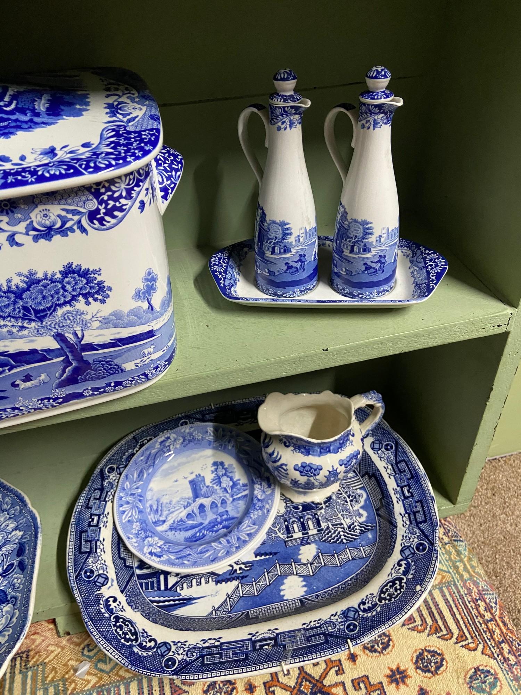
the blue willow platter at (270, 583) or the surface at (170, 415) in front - The blue willow platter at (270, 583)
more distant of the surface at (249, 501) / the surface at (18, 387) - The surface at (249, 501)
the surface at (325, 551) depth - 876 mm
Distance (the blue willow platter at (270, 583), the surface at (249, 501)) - 101 mm
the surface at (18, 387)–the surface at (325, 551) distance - 437 mm
